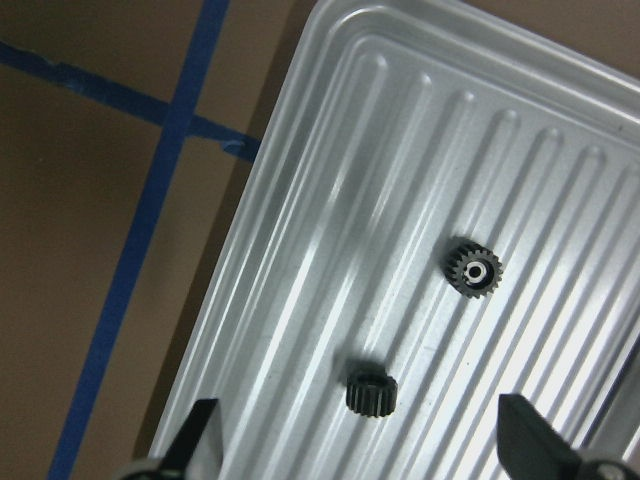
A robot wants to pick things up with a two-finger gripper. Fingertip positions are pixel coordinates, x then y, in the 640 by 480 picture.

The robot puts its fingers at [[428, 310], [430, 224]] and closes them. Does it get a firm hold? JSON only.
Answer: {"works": false, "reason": "slips"}

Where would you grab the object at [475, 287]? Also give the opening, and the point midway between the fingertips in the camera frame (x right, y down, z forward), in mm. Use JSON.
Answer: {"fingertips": [[438, 309], [501, 227]], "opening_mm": 44, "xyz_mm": [63, 12, 200]}

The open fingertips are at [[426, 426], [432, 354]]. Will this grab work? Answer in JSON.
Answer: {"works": false, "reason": "misses"}

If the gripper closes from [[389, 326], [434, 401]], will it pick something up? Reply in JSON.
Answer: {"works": false, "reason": "misses"}

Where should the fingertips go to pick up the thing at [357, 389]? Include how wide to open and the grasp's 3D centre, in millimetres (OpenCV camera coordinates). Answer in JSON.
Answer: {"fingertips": [[368, 423], [373, 351]], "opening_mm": 35, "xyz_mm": [22, 66, 208]}

